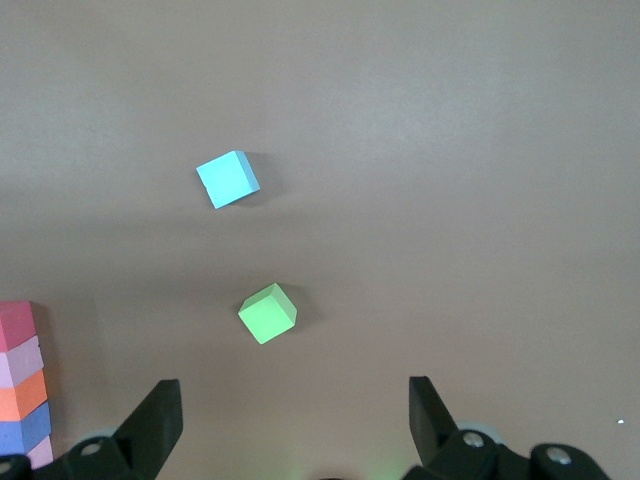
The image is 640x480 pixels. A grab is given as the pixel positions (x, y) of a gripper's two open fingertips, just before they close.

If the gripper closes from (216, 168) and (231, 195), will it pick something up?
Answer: No

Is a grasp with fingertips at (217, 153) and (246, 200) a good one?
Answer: Yes

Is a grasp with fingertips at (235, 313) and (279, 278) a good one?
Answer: Yes

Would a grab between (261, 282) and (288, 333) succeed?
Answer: Yes

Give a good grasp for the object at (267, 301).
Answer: [[249, 290], [284, 333]]

